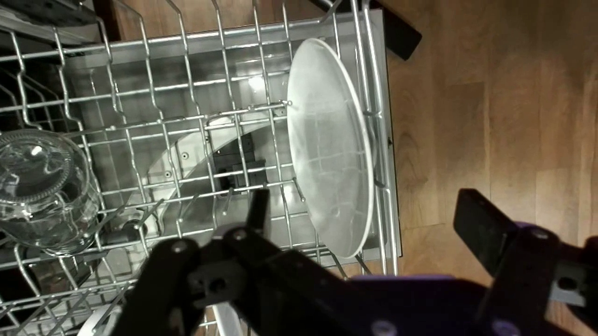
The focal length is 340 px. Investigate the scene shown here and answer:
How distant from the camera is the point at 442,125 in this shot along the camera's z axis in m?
1.01

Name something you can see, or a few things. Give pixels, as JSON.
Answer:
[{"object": "clear glass", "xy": [44, 191]}]

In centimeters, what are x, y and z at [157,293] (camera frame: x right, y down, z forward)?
(-3.7, 3.2, 8.8)

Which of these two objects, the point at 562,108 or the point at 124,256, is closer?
the point at 124,256

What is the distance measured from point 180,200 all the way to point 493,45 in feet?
3.19

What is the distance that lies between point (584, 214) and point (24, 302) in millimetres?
1419

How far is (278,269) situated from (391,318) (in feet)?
0.10

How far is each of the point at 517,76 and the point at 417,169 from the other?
1.275ft

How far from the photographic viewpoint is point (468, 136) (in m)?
1.02

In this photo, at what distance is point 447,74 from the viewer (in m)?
0.98

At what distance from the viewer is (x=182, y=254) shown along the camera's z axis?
0.339 feet

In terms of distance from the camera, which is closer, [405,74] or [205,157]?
[205,157]

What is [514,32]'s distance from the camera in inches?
38.23

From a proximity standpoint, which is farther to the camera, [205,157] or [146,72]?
[146,72]

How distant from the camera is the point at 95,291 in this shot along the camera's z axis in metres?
0.42

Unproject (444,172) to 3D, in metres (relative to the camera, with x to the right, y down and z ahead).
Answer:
(0.439, 0.013, 1.045)

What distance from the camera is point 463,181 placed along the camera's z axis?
1.05 meters

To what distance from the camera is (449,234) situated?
3.572 feet
